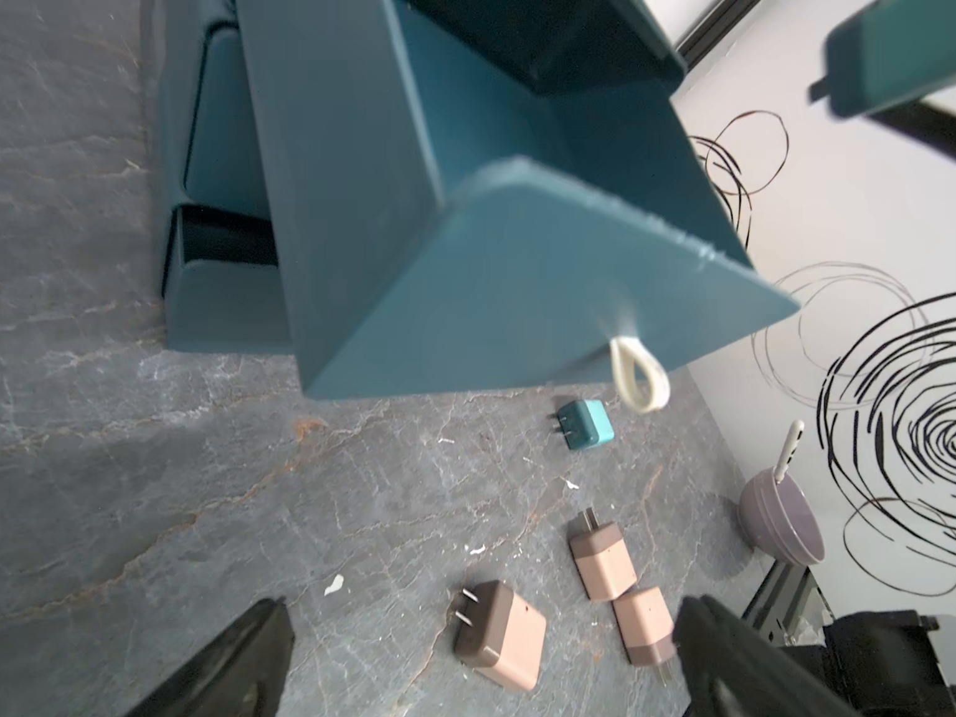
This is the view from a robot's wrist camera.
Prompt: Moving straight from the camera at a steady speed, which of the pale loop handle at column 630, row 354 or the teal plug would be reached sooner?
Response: the pale loop handle

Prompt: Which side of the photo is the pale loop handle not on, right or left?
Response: left

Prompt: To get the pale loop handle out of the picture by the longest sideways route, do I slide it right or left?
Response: left

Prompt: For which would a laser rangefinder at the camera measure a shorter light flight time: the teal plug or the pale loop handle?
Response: the pale loop handle

